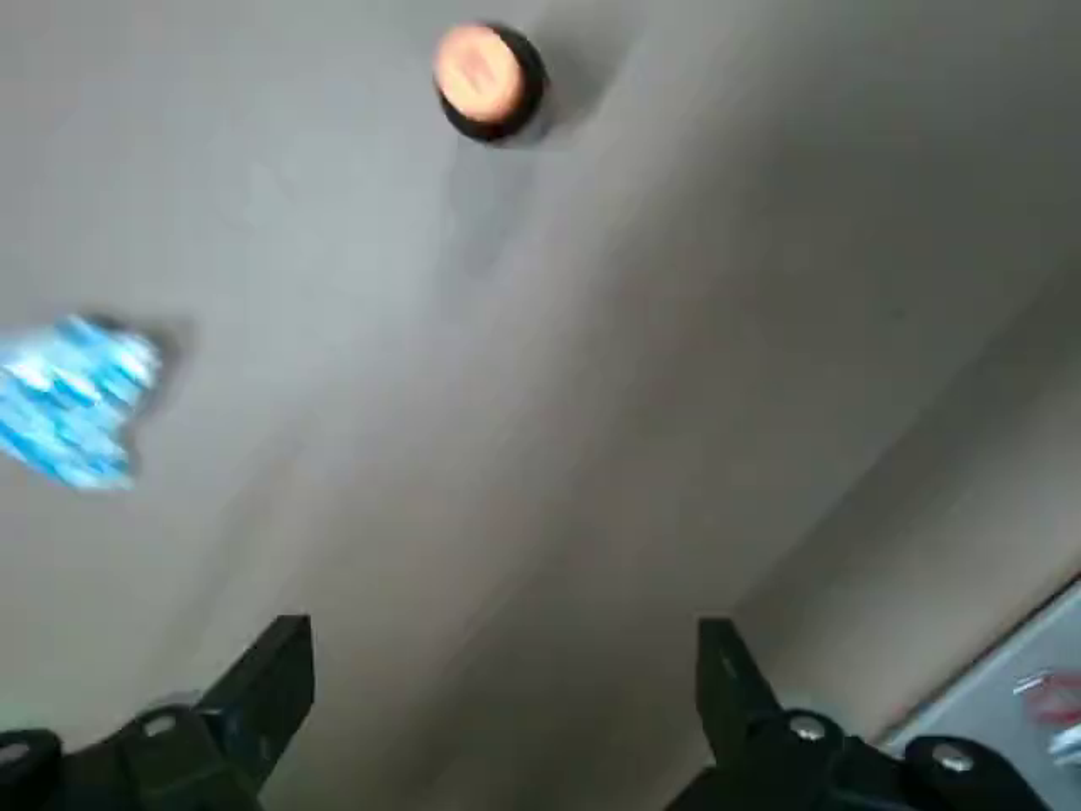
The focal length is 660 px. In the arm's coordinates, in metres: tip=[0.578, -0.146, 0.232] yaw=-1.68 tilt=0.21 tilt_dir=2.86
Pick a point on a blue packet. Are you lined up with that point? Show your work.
Blue packet: at (76, 375)
Spot straight below the gripper: (550, 366)
Error right in the picture ≈ -0.278 m
Error up in the picture ≈ -0.001 m
Picture right, in the arm's axes = (cos(yaw), sin(yaw)) = (cos(-1.68), sin(-1.68)) = (-0.109, -0.994)
Picture up, in the arm's axes = (-sin(yaw), cos(yaw)) = (0.994, -0.109)
Move = error right × picture right + error up × picture up = -0.278 × (-0.109, -0.994) + (-0.001) × (0.994, -0.109) = (0.029, 0.276) m
Target = tip + move = (0.578, -0.146) + (0.029, 0.276) = (0.607, 0.130) m
Length of the move = √(0.029² + 0.276²) = 0.278 m
Lined up (within 0.02 m)? 0.278 ≥ 0.02, so no
